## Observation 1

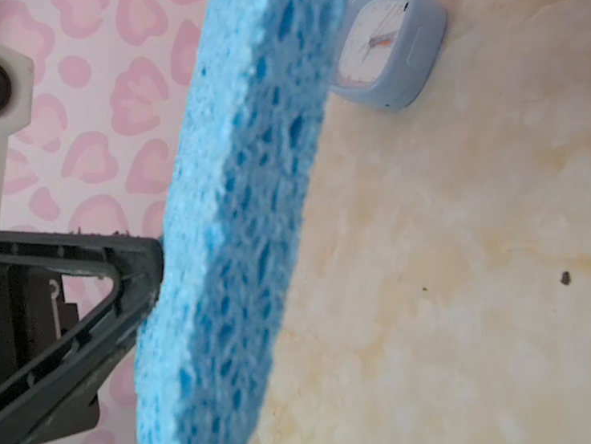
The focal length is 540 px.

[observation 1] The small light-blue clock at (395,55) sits seventeen inches from the camera.
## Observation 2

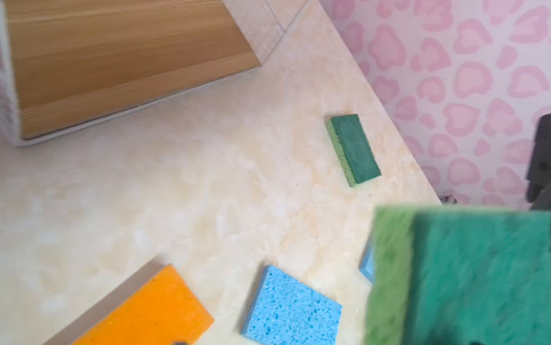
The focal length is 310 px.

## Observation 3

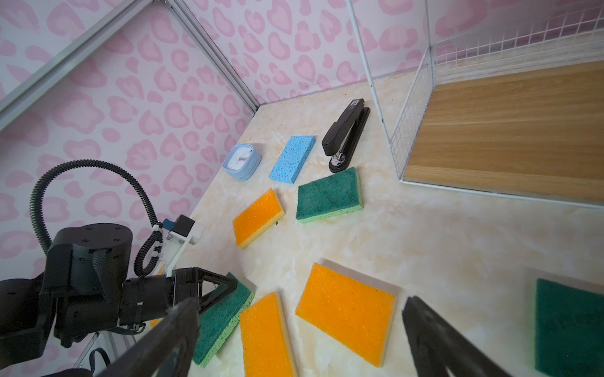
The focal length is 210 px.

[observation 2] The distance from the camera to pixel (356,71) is twenty-five inches.
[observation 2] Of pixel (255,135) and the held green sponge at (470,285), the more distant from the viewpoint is pixel (255,135).
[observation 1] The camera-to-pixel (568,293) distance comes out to twelve inches.
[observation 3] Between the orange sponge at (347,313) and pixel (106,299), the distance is eleven inches.
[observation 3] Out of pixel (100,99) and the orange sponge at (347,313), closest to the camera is the orange sponge at (347,313).
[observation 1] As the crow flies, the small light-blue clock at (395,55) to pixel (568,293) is eight inches.
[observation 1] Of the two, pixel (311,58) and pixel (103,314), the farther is pixel (103,314).
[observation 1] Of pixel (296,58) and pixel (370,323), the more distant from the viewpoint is pixel (370,323).
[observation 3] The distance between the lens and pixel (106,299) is ten inches.
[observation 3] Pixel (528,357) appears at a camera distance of seven inches.
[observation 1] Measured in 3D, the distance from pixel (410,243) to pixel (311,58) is thirteen inches.
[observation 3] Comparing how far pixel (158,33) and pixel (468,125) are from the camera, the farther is pixel (158,33).
